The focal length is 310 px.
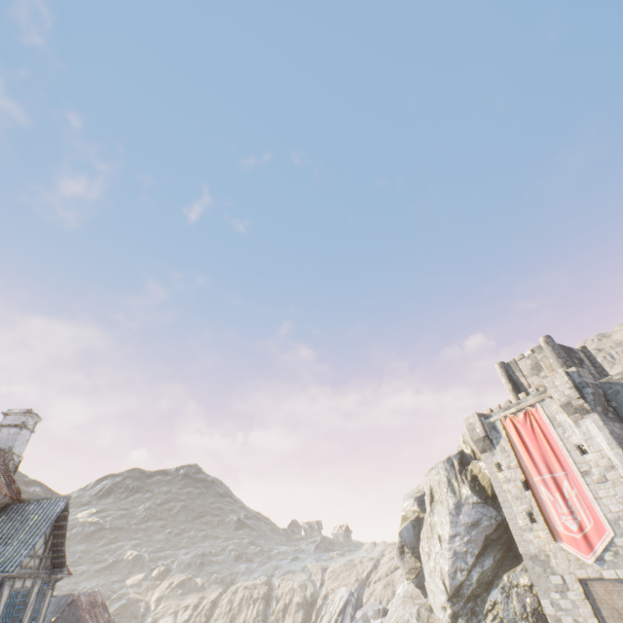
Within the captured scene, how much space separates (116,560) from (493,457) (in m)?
85.4

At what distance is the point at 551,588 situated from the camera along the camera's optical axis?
19.6 metres

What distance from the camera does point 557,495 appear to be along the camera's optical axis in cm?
2011

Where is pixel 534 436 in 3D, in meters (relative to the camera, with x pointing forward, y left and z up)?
(22.09, -15.85, -8.87)

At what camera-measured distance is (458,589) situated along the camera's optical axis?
79.8 ft

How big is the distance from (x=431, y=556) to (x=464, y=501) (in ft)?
21.8

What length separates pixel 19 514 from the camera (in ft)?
48.8

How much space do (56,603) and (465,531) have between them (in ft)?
109

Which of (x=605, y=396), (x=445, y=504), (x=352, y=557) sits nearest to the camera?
(x=605, y=396)

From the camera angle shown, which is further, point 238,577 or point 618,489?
point 238,577

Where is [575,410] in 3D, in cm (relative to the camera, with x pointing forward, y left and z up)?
(2020, -1714, -641)

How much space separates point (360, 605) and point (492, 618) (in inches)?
853

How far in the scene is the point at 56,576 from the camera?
58.5ft

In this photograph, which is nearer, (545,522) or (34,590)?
(34,590)

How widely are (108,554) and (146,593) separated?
21.5 m

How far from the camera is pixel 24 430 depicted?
18094mm

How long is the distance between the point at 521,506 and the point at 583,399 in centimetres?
882

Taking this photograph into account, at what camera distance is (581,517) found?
18938mm

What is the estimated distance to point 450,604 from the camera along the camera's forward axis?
24359 mm

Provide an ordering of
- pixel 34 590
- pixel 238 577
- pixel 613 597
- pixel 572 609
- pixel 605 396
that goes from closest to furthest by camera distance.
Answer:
pixel 34 590 → pixel 613 597 → pixel 572 609 → pixel 605 396 → pixel 238 577

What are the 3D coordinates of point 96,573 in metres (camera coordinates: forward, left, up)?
(63.66, 43.86, -53.61)

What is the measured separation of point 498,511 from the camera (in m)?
24.8
